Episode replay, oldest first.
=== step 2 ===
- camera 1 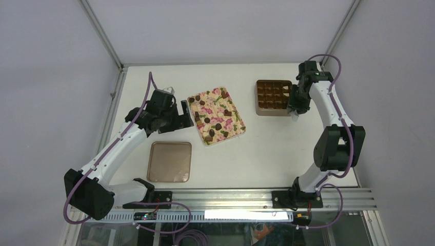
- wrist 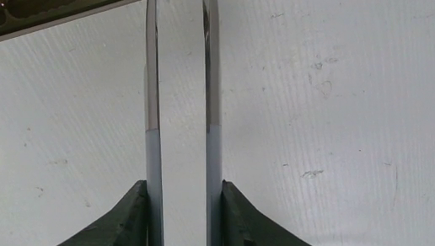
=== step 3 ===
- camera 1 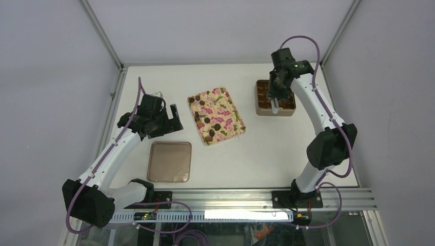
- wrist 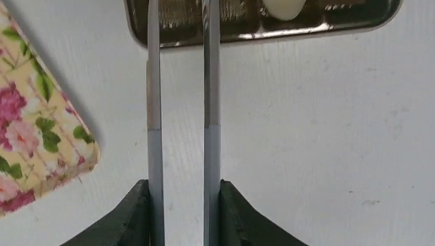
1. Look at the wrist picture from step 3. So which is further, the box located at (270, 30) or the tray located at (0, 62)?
The tray
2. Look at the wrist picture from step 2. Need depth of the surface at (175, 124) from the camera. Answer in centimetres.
27.9 cm
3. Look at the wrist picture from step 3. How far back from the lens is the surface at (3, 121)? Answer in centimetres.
32.4 cm
